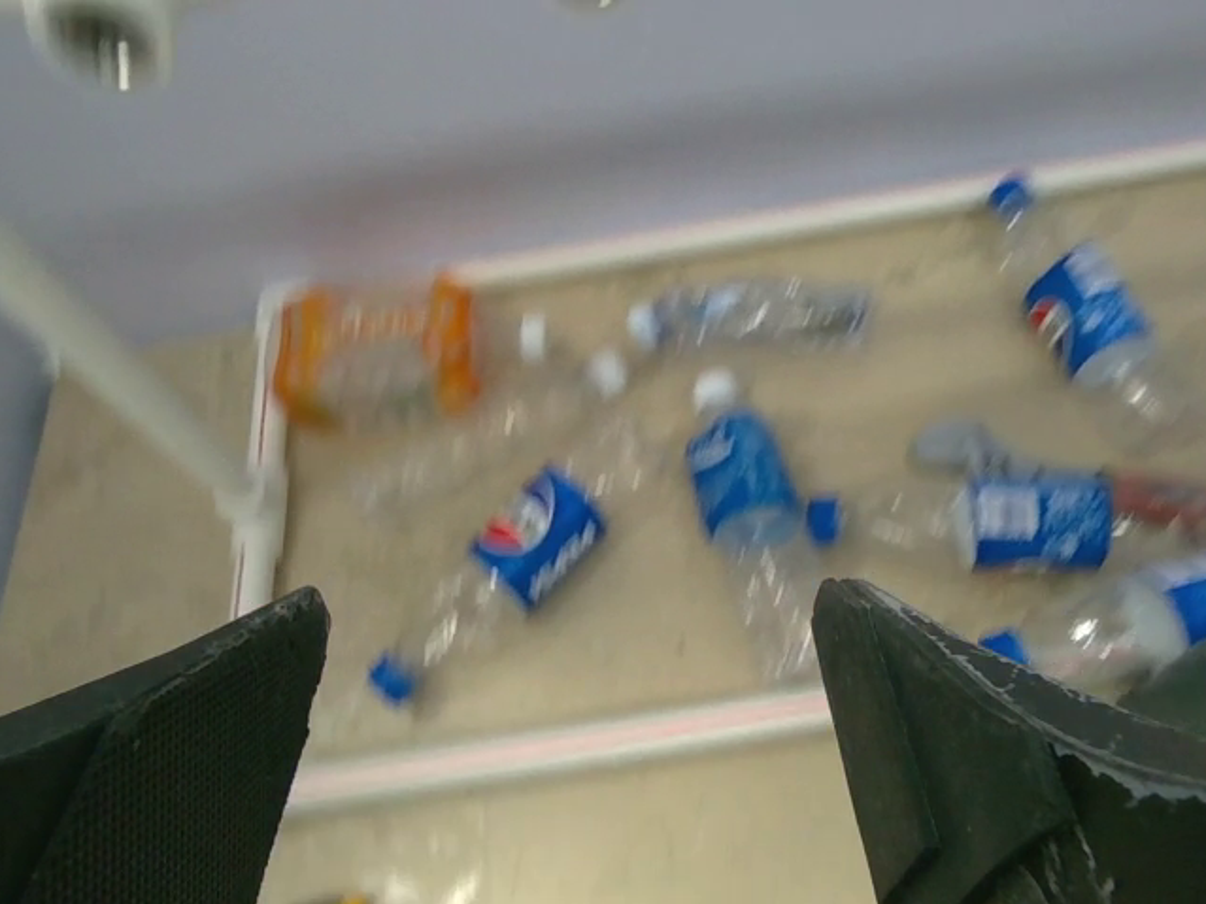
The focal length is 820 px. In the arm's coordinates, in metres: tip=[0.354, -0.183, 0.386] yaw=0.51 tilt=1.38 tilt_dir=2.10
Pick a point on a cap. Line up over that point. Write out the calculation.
Cap: pixel (718, 385)
Spot straight below the gripper: (670, 831)
Offset right in the image ≈ 0.040 m
Offset up in the image ≈ 0.277 m
Image right, in the arm's axes = (cos(yaw), sin(yaw)) = (cos(0.51), sin(0.51)) = (0.873, 0.488)
Image up, in the arm's axes = (-sin(yaw), cos(yaw)) = (-0.488, 0.873)
Move = offset right × image right + offset up × image up = 0.040 × (0.873, 0.488) + 0.277 × (-0.488, 0.873) = (-0.100, 0.261) m
Target = tip + move = (0.354, -0.183) + (-0.100, 0.261) = (0.254, 0.078) m
Distance to move = √((-0.100)² + 0.261²) = 0.280 m
Lined up before moving (within 0.02 m)? 0.280 ≥ 0.02, so no
